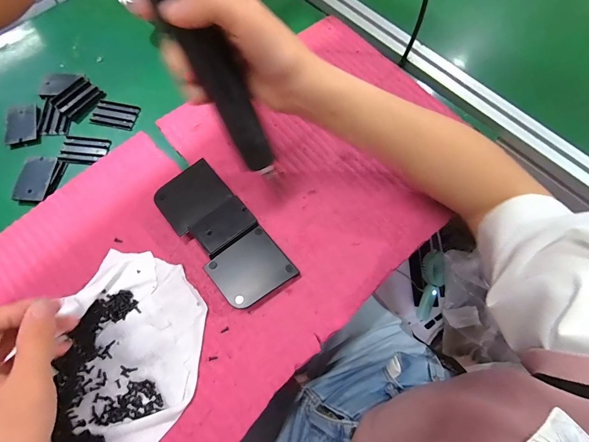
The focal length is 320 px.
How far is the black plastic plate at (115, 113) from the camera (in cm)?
40.6
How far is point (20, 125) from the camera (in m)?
0.390
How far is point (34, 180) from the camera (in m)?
0.365
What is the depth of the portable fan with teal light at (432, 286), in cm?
94.8
